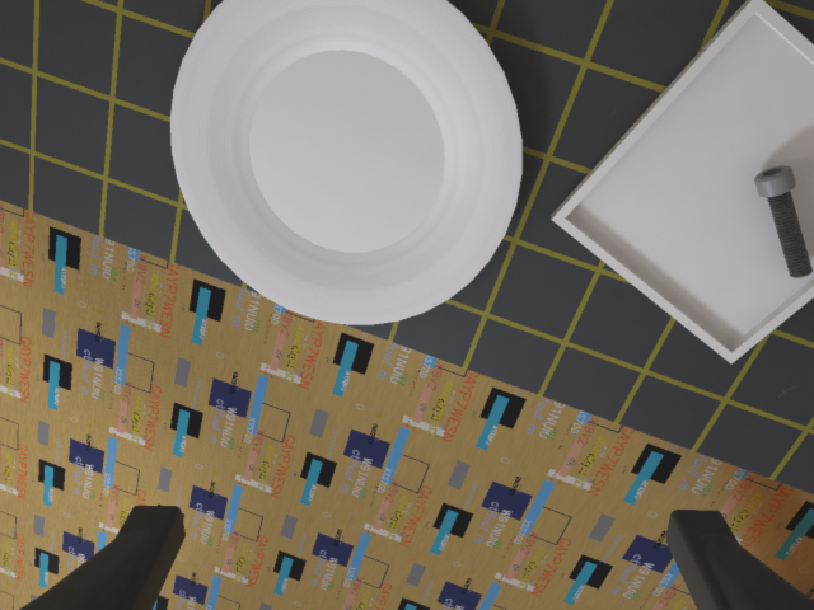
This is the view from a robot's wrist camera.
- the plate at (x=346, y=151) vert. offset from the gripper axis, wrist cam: up by 0.4 inches
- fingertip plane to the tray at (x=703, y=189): 10.9 inches
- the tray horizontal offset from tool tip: right by 6.3 inches
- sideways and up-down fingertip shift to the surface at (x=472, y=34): right by 1.0 inches; up by 3.1 inches
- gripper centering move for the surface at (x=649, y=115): right by 4.8 inches; up by 1.5 inches
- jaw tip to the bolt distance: 12.7 inches
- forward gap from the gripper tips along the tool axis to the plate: 12.3 inches
